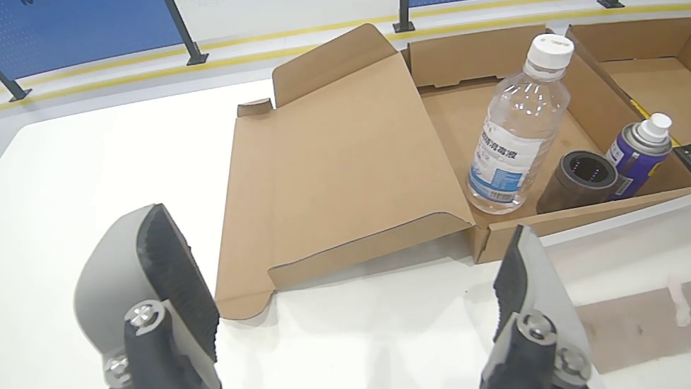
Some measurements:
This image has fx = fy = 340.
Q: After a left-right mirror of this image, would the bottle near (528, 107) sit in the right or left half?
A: left
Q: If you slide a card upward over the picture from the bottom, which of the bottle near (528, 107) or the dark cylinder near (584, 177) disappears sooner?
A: the dark cylinder
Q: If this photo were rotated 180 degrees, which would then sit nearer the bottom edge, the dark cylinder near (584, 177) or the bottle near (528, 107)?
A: the bottle
